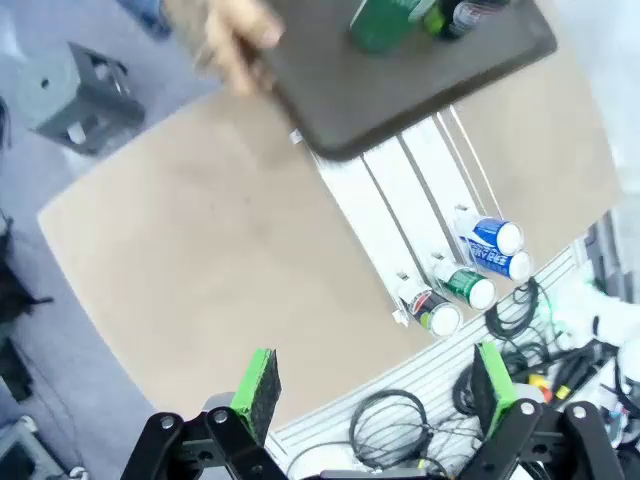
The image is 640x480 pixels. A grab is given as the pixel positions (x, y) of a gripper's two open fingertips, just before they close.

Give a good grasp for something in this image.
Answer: [[421, 333], [452, 295]]

